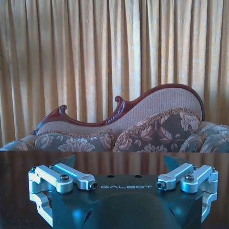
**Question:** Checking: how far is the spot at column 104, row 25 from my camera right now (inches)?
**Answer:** 88.3

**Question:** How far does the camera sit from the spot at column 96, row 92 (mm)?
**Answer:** 2343

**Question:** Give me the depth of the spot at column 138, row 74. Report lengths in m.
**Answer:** 2.234

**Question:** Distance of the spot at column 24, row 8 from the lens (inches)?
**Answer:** 89.8

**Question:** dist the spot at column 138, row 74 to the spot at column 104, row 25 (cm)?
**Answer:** 72.1

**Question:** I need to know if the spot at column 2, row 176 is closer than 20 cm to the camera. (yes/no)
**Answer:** no

